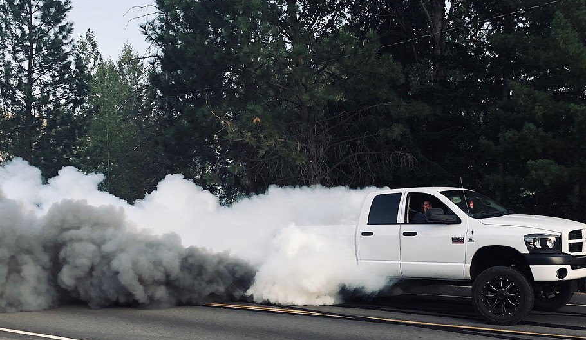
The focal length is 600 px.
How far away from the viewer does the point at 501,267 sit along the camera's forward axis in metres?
8.80

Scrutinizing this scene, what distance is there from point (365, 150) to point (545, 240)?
13593 millimetres

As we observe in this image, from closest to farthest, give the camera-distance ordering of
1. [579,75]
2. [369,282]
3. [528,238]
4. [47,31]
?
[528,238]
[369,282]
[579,75]
[47,31]

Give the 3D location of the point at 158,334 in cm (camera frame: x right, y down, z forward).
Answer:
(-198, 242, 882)

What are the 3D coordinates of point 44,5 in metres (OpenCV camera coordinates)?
(-15.02, -9.94, 36.93)

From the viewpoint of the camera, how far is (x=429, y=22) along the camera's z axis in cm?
2328

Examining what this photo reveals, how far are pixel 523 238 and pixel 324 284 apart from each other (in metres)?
3.80

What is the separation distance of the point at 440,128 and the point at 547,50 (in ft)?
18.0

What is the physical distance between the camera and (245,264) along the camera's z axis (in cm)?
1203

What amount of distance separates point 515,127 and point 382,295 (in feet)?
29.7

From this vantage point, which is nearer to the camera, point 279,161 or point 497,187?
point 497,187

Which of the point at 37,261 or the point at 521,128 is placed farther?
the point at 521,128

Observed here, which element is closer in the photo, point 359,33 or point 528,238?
point 528,238

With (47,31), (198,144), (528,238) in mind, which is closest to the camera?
(528,238)

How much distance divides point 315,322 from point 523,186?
402 inches

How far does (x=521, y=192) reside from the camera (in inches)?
761

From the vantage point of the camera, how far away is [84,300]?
1204cm

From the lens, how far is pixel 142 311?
10953 millimetres

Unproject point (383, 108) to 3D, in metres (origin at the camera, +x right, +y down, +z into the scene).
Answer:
(3.17, -2.16, 20.83)

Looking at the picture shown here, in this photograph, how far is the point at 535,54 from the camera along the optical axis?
55.2ft

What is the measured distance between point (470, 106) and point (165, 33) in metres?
12.2

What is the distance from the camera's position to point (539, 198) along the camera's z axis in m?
20.7

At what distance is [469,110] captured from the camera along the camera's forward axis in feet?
68.5
